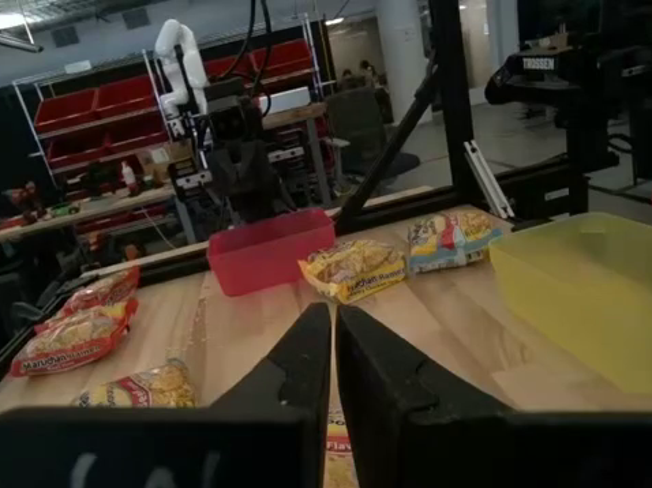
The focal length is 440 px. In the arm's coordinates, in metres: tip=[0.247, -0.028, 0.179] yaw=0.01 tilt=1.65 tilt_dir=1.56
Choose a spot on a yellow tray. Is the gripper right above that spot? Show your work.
Yellow tray: at (618, 285)
Spot straight below the gripper: below the picture
Error right in the picture ≈ 0.278 m
Error up in the picture ≈ 0.310 m
Picture right, in the arm's axes = (cos(yaw), sin(yaw)) = (cos(0.01), sin(0.01)) = (1.000, 0.010)
Picture up, in the arm's axes = (-sin(yaw), cos(yaw)) = (-0.010, 1.000)
Move = error right * picture right + error up * picture up = 0.278 * (1.000, 0.010) + 0.310 * (-0.010, 1.000) = (0.275, 0.313) m
New position = tip + move = (0.247, -0.028) + (0.275, 0.313) = (0.522, 0.285) m
Distance to move = sqrt(0.275^2 + 0.313^2) = 0.417 m
Lined up (within 0.02 m)? 0.417 >= 0.02, so no
